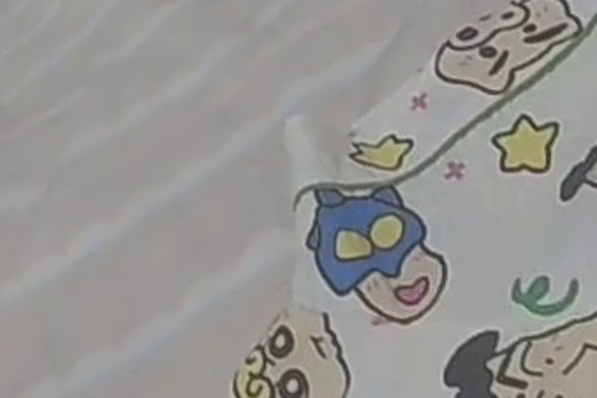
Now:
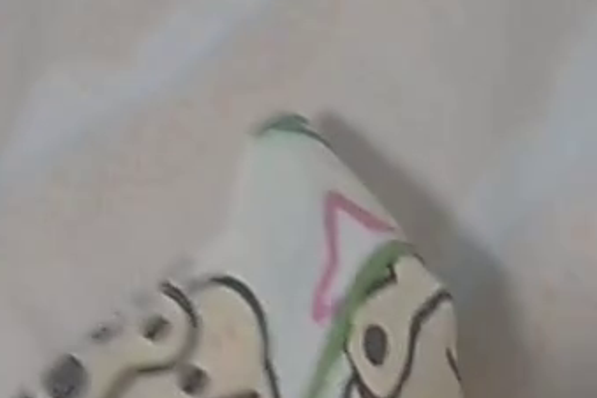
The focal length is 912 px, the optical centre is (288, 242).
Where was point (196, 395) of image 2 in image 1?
[530, 32]
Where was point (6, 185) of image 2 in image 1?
[416, 9]
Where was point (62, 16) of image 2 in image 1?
out of view
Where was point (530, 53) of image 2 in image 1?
out of view
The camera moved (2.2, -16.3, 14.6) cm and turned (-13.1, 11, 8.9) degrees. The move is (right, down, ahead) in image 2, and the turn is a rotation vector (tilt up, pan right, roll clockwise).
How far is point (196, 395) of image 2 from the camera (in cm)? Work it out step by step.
Match in image 1: (530, 32)
Lens distortion: too large to triangulate
Depth ≈ 13.3 cm
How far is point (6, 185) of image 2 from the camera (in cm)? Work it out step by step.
Match in image 1: (416, 9)
Lens distortion: too large to triangulate
Depth ≈ 18.5 cm
